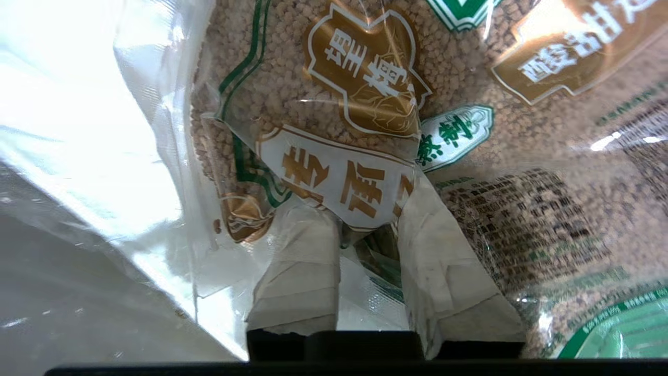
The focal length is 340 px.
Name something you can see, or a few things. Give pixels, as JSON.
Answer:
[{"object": "bag", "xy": [365, 68]}]

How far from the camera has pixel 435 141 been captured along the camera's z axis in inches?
5.04
